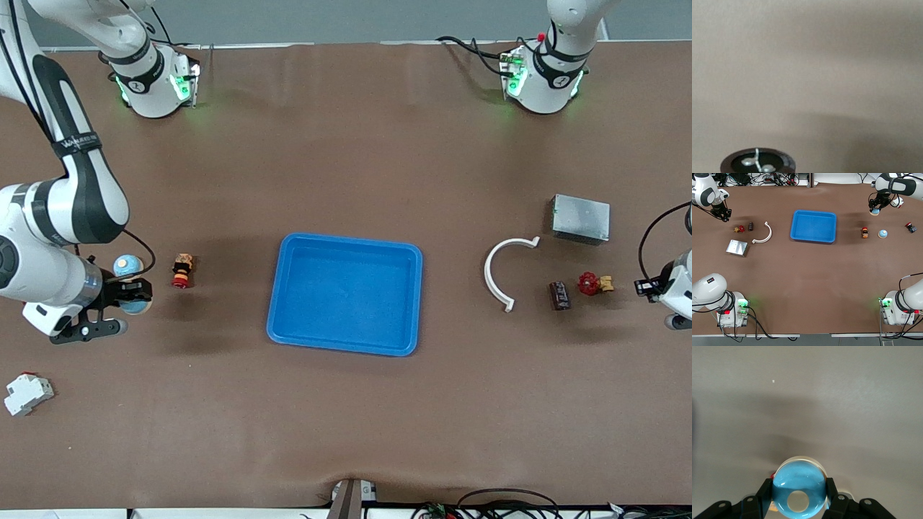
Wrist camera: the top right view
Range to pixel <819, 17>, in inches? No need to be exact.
Approximately 9 in.

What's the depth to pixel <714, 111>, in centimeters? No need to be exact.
Around 24 cm.

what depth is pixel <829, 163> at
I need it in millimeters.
Approximately 240 mm.

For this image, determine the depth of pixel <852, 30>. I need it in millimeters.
It's roughly 218 mm from the lens.

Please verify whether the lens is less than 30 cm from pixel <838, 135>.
Yes

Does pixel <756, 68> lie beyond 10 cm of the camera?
Yes

